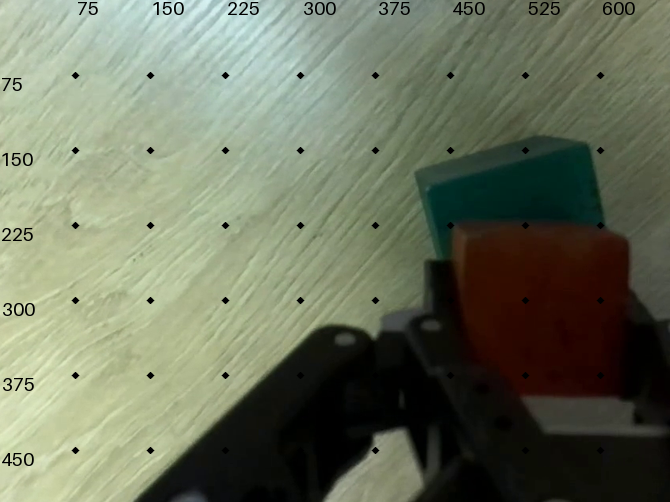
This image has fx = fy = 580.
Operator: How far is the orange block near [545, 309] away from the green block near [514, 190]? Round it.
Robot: Approx. 4 cm
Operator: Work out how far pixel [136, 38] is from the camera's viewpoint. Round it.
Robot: Approx. 22 cm
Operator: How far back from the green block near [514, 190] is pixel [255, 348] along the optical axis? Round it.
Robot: Approx. 8 cm
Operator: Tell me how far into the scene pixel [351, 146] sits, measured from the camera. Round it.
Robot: Approx. 22 cm
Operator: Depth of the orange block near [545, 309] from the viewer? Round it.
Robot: Approx. 14 cm
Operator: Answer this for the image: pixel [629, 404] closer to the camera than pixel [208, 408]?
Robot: Yes
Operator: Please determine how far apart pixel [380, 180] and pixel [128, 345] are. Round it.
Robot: Approx. 12 cm
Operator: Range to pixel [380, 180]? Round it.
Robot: Approx. 22 cm
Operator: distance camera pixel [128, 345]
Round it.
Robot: Approx. 24 cm
